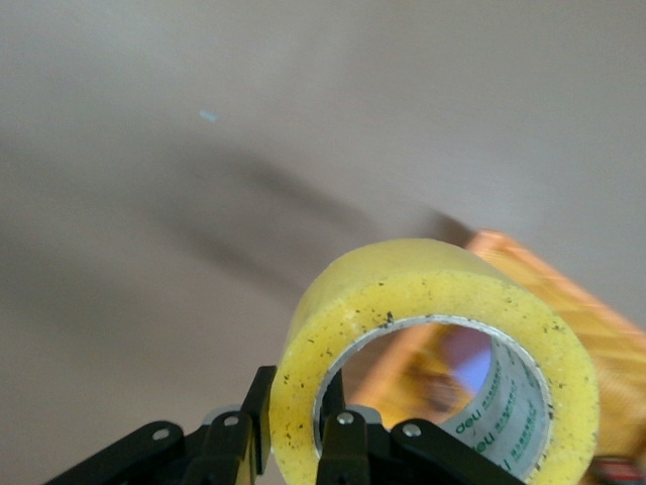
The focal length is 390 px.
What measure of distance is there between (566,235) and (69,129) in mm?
513

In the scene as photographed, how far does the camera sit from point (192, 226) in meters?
0.404

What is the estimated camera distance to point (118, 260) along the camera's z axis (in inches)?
16.28

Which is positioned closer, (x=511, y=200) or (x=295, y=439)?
(x=295, y=439)

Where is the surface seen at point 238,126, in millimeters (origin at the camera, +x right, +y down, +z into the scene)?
(-86, -116, 385)

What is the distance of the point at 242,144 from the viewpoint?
0.388m

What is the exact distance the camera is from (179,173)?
39.6cm

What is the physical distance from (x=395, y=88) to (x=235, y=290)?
10.18 inches

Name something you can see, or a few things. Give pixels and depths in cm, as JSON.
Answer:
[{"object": "tape", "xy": [425, 314], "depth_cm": 11.6}]

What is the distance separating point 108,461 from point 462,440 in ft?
0.431

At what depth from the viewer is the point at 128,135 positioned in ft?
1.286

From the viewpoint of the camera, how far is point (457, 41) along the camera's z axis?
1.188 feet

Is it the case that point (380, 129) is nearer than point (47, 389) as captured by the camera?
Yes

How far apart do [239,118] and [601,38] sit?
0.345 meters

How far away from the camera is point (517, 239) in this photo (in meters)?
0.390

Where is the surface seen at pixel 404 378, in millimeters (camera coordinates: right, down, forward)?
(82, 140, 407)

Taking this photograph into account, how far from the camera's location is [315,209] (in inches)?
15.57

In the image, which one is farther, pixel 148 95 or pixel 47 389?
pixel 47 389
